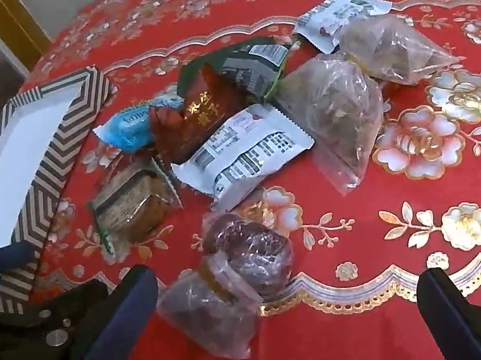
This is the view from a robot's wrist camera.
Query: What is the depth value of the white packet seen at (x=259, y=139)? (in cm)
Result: 20.9 cm
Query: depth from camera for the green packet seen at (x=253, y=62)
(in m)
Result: 0.225 m
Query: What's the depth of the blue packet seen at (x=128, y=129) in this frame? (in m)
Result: 0.216 m
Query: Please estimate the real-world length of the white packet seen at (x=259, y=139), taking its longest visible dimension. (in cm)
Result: 7.7 cm
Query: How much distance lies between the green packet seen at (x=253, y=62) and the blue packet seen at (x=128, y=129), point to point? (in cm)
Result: 10.2 cm
